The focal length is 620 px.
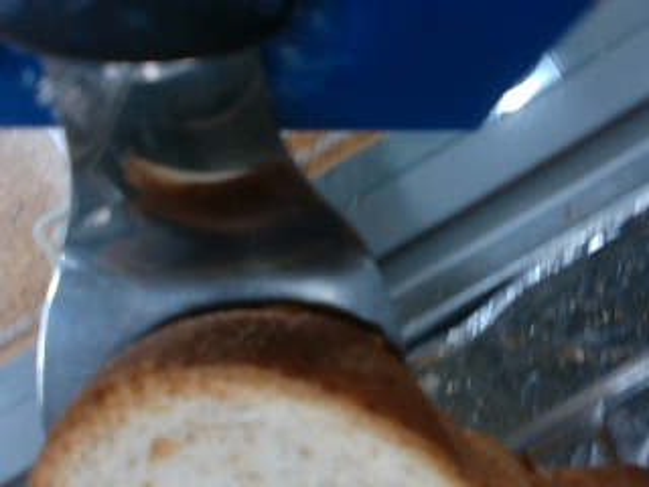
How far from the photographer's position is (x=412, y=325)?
132 mm

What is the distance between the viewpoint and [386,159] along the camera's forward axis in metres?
0.138

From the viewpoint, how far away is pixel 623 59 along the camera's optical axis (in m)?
0.137

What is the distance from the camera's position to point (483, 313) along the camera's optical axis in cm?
13.4

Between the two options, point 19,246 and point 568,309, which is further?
point 19,246

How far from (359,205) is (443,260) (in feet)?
0.072

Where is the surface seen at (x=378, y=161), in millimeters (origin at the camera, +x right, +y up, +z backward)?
(10, 18, -138)

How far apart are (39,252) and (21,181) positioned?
0.076 ft

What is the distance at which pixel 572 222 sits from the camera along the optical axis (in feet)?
0.432

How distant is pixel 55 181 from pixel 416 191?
0.117 meters

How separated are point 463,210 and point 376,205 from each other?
2.0 cm

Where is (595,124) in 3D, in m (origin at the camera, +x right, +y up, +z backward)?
(0.058, 0.026, -0.138)

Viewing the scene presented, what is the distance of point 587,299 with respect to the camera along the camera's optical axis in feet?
0.498

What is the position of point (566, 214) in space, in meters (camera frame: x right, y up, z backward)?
(0.049, 0.006, -0.132)

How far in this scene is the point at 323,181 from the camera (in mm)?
138

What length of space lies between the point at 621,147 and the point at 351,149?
58 mm

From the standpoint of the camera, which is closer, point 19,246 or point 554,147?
point 554,147

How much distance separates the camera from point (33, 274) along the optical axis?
0.200 metres

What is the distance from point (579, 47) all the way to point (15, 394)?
0.146m

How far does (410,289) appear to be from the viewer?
0.131 meters
